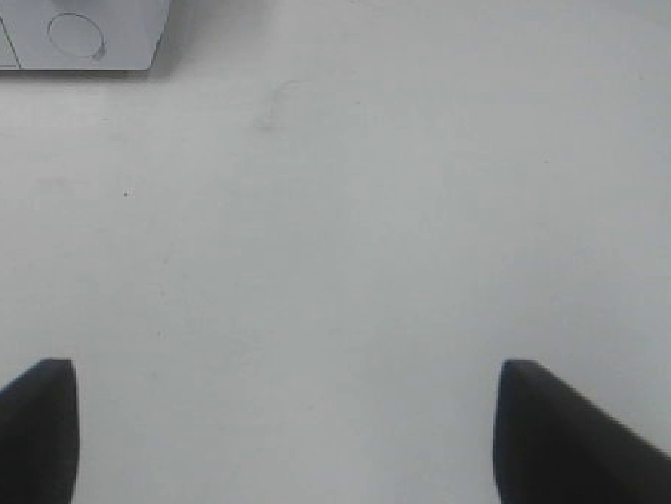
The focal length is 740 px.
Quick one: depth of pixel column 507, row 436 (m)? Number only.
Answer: 0.119
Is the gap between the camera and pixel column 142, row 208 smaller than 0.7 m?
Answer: yep
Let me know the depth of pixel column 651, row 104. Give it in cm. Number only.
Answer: 51.0
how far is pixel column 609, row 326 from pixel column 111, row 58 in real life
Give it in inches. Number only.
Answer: 14.0
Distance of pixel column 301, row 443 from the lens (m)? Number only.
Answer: 0.361
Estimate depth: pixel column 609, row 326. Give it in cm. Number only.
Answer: 40.4
